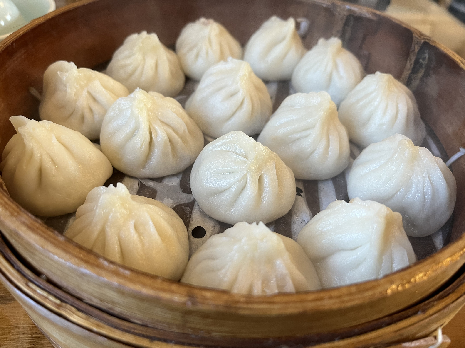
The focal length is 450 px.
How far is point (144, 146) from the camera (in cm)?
21.9
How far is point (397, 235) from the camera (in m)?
0.177
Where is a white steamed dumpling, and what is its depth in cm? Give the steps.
Location: (252, 262)
Opposite edges: (190, 258), (313, 267)
Apparent size = √((313 - 190)² + (267 - 258)²) = 123 px
True size ≈ 4.6 cm
Distance from the camera = focal length × true size / apparent size = 450 × 4.6 / 123 = 16.8 cm
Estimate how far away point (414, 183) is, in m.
0.203
